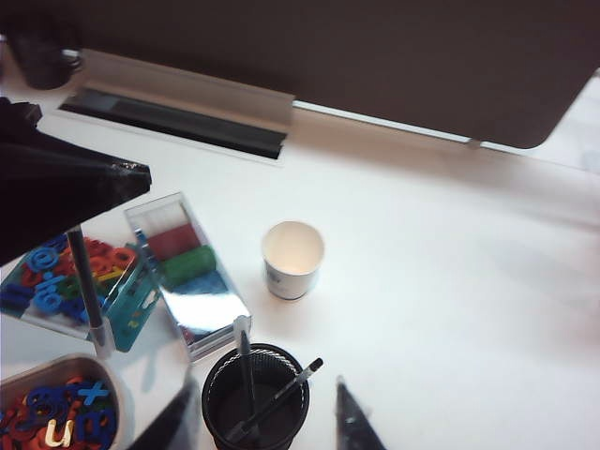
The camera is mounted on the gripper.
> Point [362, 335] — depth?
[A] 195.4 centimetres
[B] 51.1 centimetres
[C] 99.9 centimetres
B
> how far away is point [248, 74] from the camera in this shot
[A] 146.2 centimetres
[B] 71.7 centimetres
B
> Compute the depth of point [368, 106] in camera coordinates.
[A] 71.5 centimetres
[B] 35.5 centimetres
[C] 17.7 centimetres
A
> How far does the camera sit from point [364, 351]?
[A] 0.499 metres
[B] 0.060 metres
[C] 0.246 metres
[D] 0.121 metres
A
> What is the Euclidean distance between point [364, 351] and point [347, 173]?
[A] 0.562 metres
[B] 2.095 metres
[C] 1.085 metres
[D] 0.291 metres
D
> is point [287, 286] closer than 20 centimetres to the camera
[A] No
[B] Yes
A
